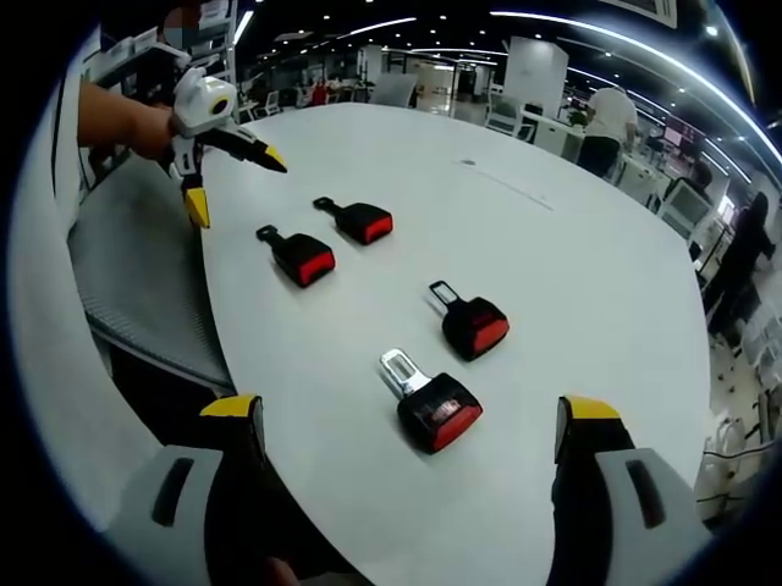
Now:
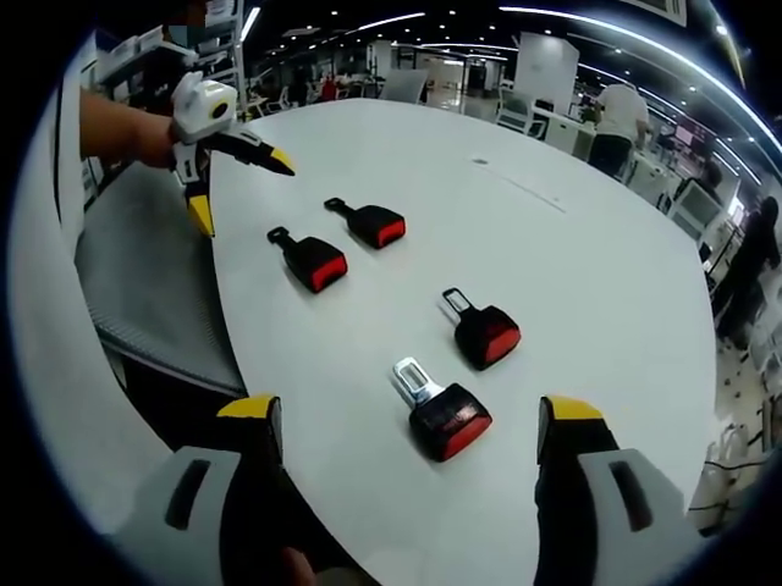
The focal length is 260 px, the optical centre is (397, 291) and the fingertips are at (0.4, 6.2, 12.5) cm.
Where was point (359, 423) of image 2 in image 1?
[347, 415]
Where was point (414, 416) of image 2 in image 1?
[403, 407]
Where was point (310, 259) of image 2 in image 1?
[298, 255]
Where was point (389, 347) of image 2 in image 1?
[376, 339]
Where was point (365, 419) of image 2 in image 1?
[353, 411]
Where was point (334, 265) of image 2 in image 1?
[321, 260]
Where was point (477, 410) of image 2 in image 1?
[467, 400]
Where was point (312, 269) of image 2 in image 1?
[300, 264]
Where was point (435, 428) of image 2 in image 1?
[424, 418]
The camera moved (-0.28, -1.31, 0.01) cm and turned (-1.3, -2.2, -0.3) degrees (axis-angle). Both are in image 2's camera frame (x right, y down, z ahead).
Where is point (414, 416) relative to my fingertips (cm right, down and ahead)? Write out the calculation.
Same point in image 1: (403, 407)
Lens distortion: too large to triangulate
Estimated depth ≈ 17.6 cm
Right of the camera ≈ 1.3 cm
Down from the camera ≈ 9.3 cm
Offset = (right, down, depth) − fingertips = (1.3, 9.3, 17.6) − (0.4, 6.2, 12.5) = (0.9, 3.1, 5.1) cm
Between the fingers? no
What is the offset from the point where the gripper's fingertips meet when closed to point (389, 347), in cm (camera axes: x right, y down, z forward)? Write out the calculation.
Same point in image 1: (376, 339)
Lens distortion: small
With the camera's turn undone = (376, 339) rotated by (1.3, 2.2, 0.3) degrees = (386, 333)
Parallax in y = 333 − 347 = -14 px
Pixels from centre = 333 − 291 = 42 px
Depth = (focal length × move down − pixels from centre × move ahead) / parallax = (260 × (-1.31) − 42 × 0.01) / (-14) = (-340.6 − 0.42) / (-14) = -341.02 / (-14) = 24.4 cm
Right of the camera = (x − centre x) × depth / focal length = (389 − 397) × 24.4 / 260 = -0.8 cm
Down from the camera = (y − centre y) × depth / focal length = (347 − 291) × 24.4 / 260 = 5.3 cm
Offset = (right, down, depth) − fingertips = (-0.8, 5.3, 24.4) − (0.4, 6.2, 12.5) = (-1.2, -0.9, 11.9) cm
Between the fingers? no
